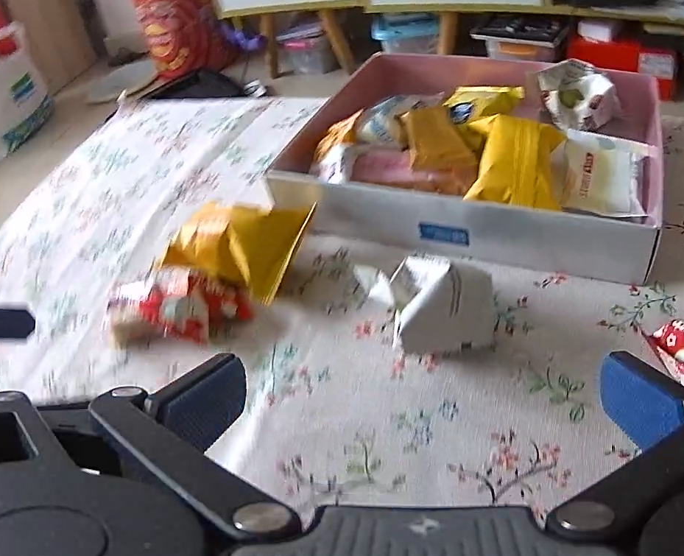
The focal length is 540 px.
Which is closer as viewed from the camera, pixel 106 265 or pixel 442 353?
pixel 442 353

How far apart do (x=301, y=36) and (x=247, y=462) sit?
3.773 feet

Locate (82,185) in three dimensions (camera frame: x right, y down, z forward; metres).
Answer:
(-0.265, -0.086, 0.506)

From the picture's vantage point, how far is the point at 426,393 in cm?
26.8

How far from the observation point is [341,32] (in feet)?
3.803

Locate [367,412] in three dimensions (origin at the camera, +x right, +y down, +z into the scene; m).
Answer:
(0.012, 0.067, 0.268)

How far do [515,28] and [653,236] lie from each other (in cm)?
88.5

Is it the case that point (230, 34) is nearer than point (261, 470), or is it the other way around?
point (261, 470)

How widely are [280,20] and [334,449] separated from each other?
1198mm

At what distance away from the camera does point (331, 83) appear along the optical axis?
1233 mm

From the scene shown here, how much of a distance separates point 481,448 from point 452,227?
5.11 inches

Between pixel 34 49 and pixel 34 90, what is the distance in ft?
0.958

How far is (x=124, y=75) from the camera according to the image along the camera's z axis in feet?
5.289

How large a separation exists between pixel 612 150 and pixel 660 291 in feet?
0.404

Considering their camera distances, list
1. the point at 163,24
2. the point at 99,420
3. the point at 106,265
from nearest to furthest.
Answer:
1. the point at 99,420
2. the point at 106,265
3. the point at 163,24

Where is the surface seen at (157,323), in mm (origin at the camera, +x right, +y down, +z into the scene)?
(-110, 28, 312)

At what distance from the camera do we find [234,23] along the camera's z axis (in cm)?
127.4

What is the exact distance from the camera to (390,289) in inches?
10.35

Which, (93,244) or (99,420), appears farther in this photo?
(93,244)

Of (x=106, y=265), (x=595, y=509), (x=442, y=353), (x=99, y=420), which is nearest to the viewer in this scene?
(x=595, y=509)

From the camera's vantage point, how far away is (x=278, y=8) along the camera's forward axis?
44.55 inches

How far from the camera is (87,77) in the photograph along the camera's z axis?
5.722 ft

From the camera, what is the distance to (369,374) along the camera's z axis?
0.929ft
